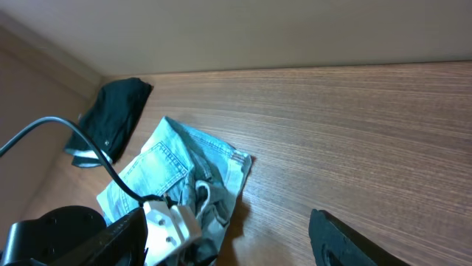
Relative to the camera, the denim at <187, 165> sits at a depth of 40.0 centimeters.
The TCP must translate sideways to align with the denim at <187, 165>, by 7.9 centimeters to the left.
